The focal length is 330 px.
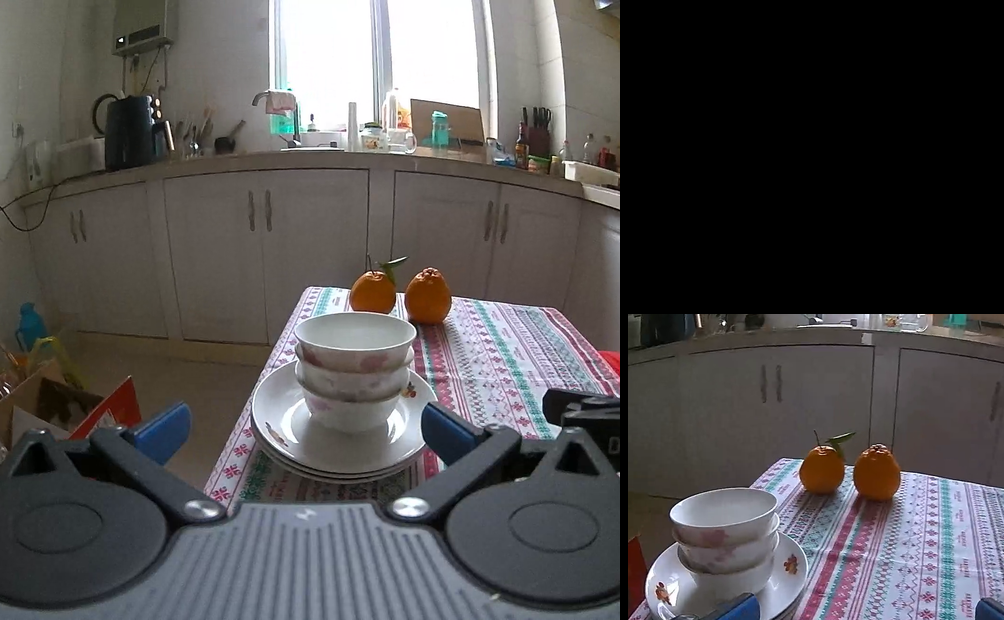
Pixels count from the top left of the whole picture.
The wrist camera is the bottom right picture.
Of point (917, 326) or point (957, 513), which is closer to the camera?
point (957, 513)

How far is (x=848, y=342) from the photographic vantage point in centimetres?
108.3

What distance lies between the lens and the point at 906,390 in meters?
1.108

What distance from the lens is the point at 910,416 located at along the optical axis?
1.138 metres

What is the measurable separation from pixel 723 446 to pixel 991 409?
3.431ft

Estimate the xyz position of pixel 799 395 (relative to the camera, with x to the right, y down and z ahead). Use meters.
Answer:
(-0.063, -0.263, 1.214)

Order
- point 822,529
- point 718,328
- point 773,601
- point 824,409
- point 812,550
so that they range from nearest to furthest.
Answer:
point 773,601
point 812,550
point 822,529
point 824,409
point 718,328

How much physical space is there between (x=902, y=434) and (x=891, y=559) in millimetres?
820

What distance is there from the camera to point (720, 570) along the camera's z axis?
0.937 ft

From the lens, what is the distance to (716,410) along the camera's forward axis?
1322 millimetres

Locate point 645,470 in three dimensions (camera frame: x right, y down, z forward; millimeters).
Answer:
(-868, -10, 1547)

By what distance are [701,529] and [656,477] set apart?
1457 millimetres

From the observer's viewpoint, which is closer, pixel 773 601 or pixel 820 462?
pixel 773 601

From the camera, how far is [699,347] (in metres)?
1.225

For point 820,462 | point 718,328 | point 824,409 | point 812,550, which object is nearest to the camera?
point 812,550

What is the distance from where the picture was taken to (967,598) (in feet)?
1.111

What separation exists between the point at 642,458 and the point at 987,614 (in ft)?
5.575

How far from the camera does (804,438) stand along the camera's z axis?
1.276 m

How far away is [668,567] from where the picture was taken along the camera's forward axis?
354mm

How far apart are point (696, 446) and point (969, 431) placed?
1.110 m

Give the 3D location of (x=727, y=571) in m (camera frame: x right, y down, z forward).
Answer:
(-0.083, 0.092, 0.288)

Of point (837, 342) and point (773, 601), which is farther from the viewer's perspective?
point (837, 342)

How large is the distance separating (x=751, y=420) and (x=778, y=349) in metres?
0.296
